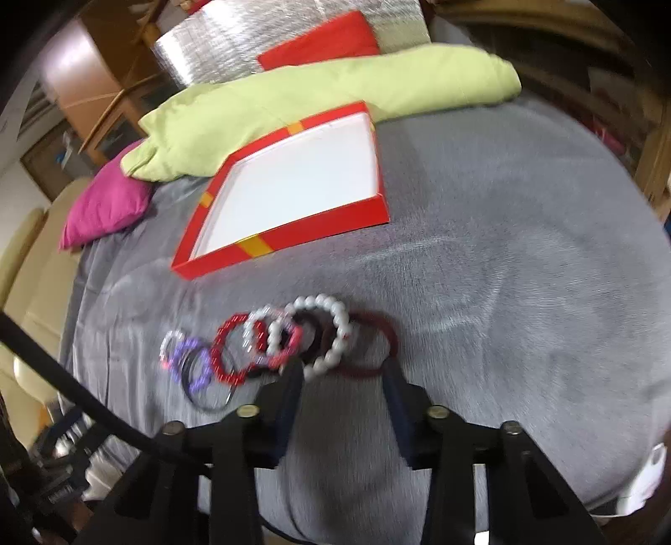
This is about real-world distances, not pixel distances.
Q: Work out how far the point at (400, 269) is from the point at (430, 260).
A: roughly 2.4 centimetres
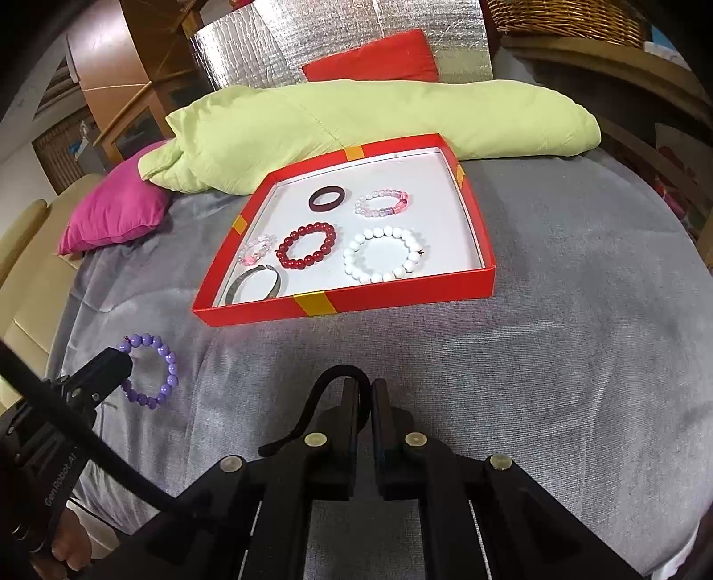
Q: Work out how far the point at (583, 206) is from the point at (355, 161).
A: roughly 30.8 centimetres
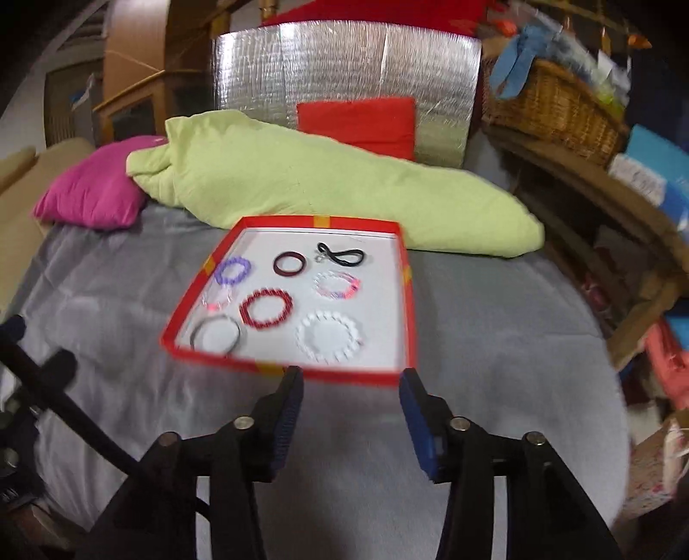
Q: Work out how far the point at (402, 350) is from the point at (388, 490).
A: roughly 14.0 centimetres
